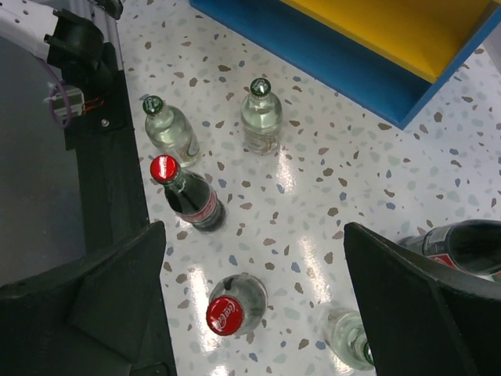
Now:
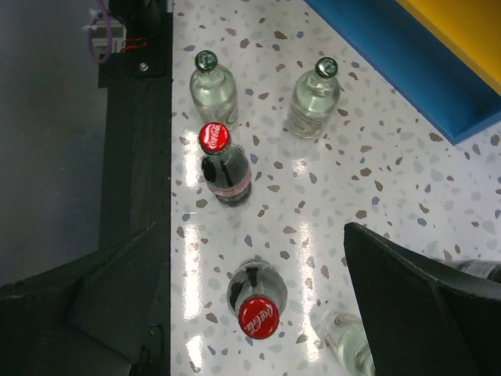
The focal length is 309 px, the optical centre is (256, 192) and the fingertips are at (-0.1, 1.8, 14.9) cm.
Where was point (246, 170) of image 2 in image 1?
[208, 192]
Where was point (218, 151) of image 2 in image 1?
[170, 179]
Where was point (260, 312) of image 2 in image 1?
[225, 309]
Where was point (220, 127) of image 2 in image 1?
[167, 158]
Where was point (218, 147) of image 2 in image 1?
[168, 176]
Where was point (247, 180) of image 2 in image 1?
[213, 202]
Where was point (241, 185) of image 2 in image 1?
[207, 207]
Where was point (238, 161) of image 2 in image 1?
[195, 185]
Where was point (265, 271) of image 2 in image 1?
[243, 280]
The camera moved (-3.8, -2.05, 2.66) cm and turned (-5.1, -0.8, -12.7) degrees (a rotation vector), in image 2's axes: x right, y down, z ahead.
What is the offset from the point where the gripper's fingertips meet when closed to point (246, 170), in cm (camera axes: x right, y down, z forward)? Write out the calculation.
Same point in image 1: (208, 192)
Lens distortion: small
With the camera's turn undone = (208, 192) rotated by (5.1, 0.8, 12.7) degrees = (216, 155)
Disparity in x = 216 - 246 = -30 px
Pixels from centre = 216 - 256 = -40 px
Depth = (focal length * move right - pixels from centre * move ahead) / disparity = (309 * (-3.8) - (-40) * 2.66) / (-30) = (-1174.2 - (-106.4)) / (-30) = -1067.8 / (-30) = 35.6 cm
Right of the camera = (x - centre x) * depth / focal length = (246 - 256) * 35.6 / 309 = -1.2 cm
Down from the camera = (y - centre y) * depth / focal length = (170 - 192) * 35.6 / 309 = -2.5 cm
From the fingertips = (right, down, depth) - fingertips = (-1.2, -2.5, 35.6) - (-0.1, 1.8, 14.9) = (-1.1, -4.3, 20.7) cm
Between the fingers? no
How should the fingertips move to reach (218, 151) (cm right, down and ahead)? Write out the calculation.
Same point in image 1: (170, 179)
Lens distortion: small
With the camera's turn undone = (170, 179) rotated by (5.1, 0.8, 12.7) degrees = (182, 133)
Disparity in x = 182 - 218 = -36 px
Pixels from centre = 182 - 256 = -74 px
Depth = (focal length * move right - pixels from centre * move ahead) / disparity = (309 * (-3.8) - (-74) * 2.66) / (-36) = (-1174.2 - (-196.84)) / (-36) = -977.36 / (-36) = 27.1 cm
Right of the camera = (x - centre x) * depth / focal length = (218 - 256) * 27.1 / 309 = -3.3 cm
Down from the camera = (y - centre y) * depth / focal length = (151 - 192) * 27.1 / 309 = -3.6 cm
From the fingertips = (right, down, depth) - fingertips = (-3.3, -3.6, 27.1) - (-0.1, 1.8, 14.9) = (-3.2, -5.4, 12.2) cm
Between the fingers? no
